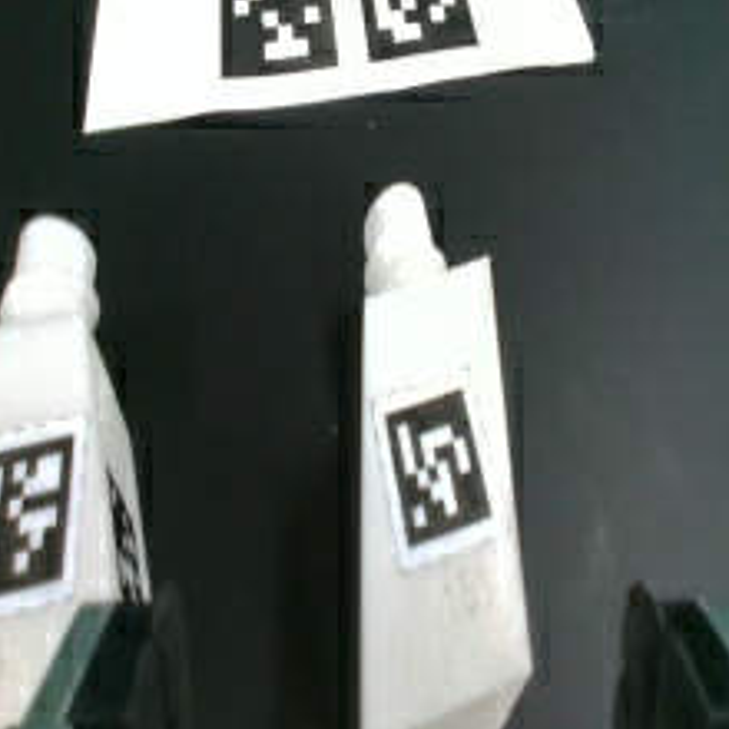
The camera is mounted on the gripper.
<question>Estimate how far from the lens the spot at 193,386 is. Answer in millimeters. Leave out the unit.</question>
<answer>168</answer>
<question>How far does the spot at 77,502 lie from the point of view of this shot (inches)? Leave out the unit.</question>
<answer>4.6</answer>
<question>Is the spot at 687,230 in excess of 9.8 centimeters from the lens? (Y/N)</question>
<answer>Y.</answer>
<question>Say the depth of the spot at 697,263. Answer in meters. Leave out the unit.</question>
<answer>0.192</answer>
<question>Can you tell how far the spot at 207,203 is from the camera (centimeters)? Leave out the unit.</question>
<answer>19.4</answer>
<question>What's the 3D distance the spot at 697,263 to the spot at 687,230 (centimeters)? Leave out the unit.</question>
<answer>0.9</answer>
